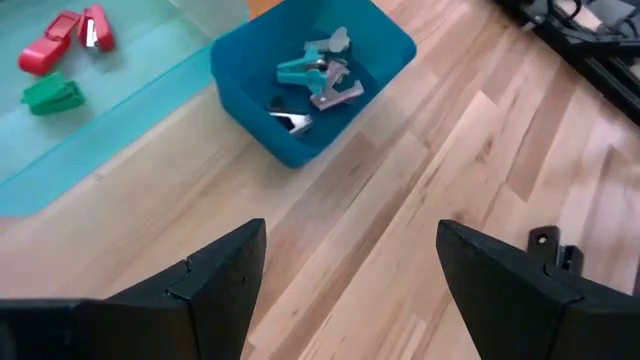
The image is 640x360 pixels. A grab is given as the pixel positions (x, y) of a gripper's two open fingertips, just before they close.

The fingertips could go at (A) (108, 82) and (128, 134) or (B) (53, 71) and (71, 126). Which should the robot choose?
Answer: B

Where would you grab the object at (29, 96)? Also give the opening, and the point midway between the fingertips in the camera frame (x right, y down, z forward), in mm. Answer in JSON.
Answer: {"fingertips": [[7, 106], [98, 91]], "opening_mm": 63, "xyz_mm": [-225, -71, 270]}

